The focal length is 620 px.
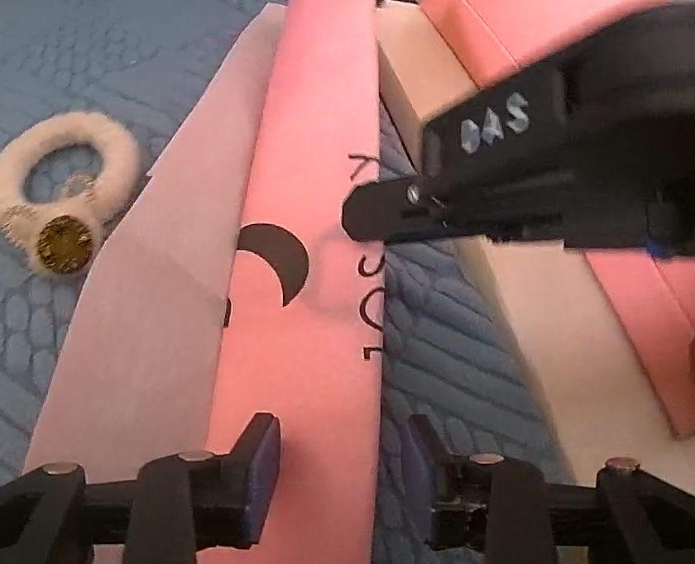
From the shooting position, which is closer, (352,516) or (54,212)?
(352,516)

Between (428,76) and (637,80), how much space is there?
280 millimetres

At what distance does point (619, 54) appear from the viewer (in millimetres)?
85

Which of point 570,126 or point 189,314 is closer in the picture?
point 570,126

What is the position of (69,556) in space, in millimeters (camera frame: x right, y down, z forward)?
(-39, 39, 75)

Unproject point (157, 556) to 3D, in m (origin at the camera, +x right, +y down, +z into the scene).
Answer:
(-0.024, 0.034, 0.069)

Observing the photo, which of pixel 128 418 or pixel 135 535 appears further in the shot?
pixel 128 418

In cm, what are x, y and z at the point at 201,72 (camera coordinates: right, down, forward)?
(-6.9, -10.1, 27.8)

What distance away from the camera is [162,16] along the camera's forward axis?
299 millimetres

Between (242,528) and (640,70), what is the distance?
97 mm

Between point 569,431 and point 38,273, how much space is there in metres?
0.204

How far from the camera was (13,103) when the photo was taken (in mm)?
231

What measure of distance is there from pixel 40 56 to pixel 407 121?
0.628 feet

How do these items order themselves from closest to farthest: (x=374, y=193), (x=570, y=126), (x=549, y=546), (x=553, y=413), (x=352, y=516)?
(x=549, y=546) → (x=570, y=126) → (x=352, y=516) → (x=374, y=193) → (x=553, y=413)

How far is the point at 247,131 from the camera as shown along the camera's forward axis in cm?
24.6

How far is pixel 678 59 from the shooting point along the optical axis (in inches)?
3.07

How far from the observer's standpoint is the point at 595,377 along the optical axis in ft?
0.816

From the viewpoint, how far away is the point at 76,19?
277 millimetres

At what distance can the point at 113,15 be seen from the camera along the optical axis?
0.288 meters

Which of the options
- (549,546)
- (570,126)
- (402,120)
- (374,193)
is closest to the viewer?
(549,546)

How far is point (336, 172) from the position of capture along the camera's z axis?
209 millimetres

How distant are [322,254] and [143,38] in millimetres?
175

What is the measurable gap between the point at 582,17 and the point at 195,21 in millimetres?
202
